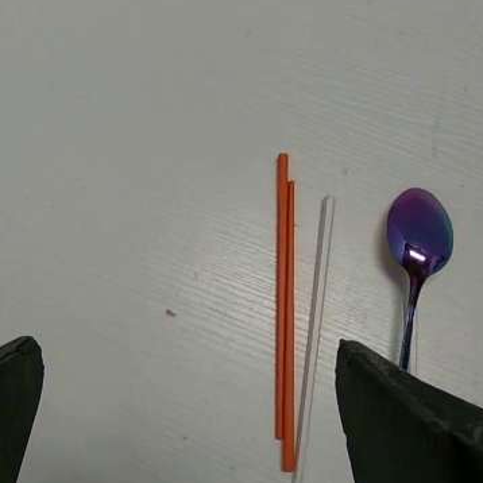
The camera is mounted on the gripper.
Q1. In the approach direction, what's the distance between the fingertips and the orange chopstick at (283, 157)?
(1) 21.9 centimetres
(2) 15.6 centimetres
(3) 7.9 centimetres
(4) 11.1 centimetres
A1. (1)

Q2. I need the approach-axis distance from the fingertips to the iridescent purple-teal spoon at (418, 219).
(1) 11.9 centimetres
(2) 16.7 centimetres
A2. (2)

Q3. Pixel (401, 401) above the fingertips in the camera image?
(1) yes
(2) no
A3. (2)

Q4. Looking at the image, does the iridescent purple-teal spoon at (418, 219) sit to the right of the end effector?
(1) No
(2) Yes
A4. (2)

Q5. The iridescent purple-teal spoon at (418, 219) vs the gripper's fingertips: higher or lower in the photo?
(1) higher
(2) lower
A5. (1)

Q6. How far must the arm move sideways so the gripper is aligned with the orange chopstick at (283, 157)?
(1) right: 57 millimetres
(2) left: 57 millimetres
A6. (1)

